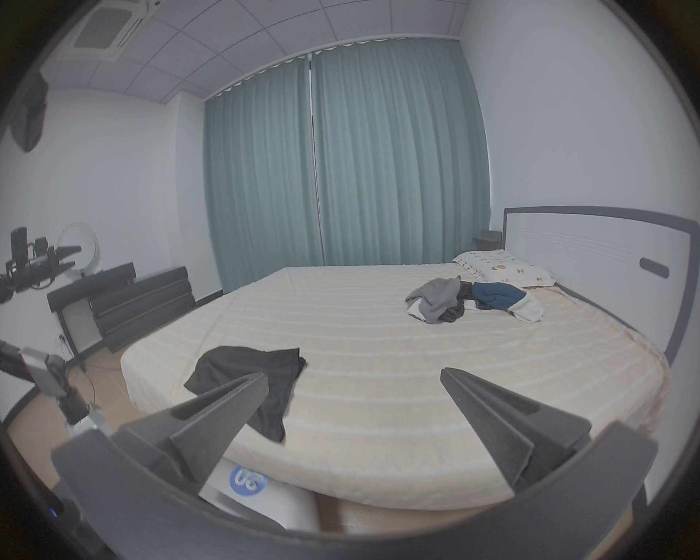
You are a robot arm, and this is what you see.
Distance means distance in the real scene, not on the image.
The distance separating point (392, 332) and point (215, 129) is roughly 3.09 m.
The direct distance between point (336, 203) and point (277, 272) works out to 0.86 m.
Between point (232, 284) and point (288, 170), the distance is 1.63 m.
In the depth comparison of point (277, 272) and point (232, 284), the closer one is point (277, 272).
